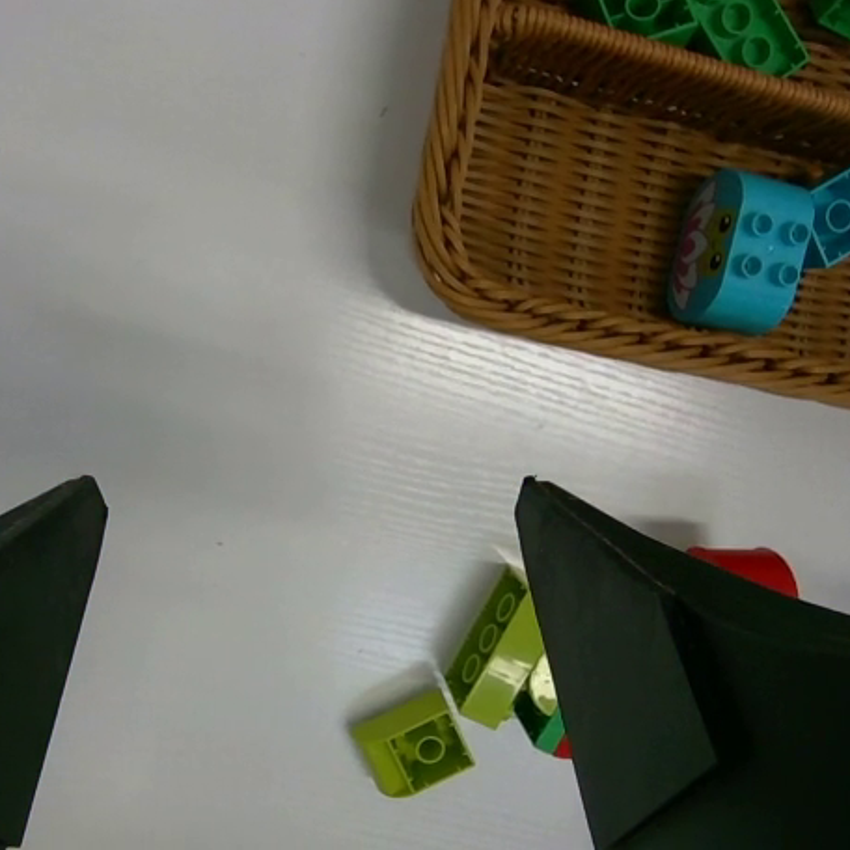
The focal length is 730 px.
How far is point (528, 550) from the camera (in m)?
0.14
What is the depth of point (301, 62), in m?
0.30
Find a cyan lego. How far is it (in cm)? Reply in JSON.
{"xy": [750, 224], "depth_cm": 27.7}
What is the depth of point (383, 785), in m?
0.33
